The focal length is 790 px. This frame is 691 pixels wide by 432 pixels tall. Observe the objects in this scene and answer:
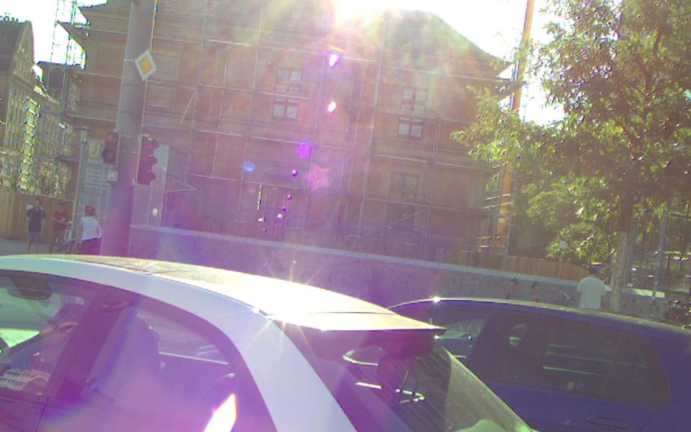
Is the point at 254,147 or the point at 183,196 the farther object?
the point at 254,147

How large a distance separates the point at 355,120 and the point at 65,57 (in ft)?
45.7

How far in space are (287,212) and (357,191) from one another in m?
6.49

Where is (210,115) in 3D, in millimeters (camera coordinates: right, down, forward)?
(-6499, -4590, 37373)

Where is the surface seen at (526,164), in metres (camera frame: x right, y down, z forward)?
(2.37, -0.65, 10.85)

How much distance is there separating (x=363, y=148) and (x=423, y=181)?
10.8 ft

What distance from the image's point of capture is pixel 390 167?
38.7 metres

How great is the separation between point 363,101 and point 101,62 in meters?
12.8

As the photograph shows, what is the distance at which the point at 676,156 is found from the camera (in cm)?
1007

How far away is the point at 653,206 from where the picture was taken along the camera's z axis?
1078 centimetres

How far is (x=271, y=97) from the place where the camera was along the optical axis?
120ft

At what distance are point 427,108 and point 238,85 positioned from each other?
30.1 ft

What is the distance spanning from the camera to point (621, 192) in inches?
382

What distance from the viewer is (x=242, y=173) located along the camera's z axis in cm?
3726

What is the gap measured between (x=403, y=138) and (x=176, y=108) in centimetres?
1112

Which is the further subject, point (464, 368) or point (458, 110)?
point (458, 110)

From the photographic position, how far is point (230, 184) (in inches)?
1466

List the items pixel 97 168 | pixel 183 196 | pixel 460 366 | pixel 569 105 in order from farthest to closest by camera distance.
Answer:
pixel 183 196 > pixel 97 168 > pixel 569 105 > pixel 460 366

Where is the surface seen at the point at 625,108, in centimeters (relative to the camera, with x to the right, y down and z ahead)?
(312, -114, 932)

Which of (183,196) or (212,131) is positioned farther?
(212,131)

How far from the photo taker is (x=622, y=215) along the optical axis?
10.8 metres

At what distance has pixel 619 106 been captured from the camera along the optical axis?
30.7 ft

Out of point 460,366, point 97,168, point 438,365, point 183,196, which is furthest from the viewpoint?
point 183,196
